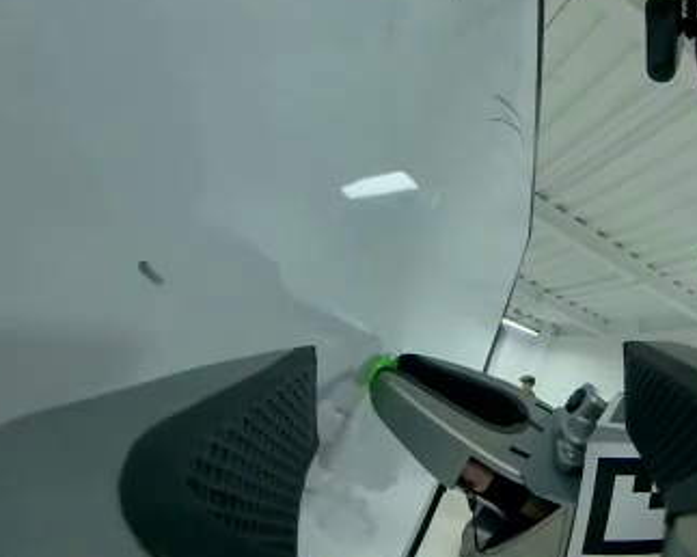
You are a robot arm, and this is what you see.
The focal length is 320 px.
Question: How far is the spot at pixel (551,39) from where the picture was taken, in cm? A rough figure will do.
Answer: 122 centimetres

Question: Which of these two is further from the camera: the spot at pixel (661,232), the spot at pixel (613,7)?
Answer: the spot at pixel (661,232)

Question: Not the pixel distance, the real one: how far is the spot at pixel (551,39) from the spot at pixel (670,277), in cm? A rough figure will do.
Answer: 288 centimetres

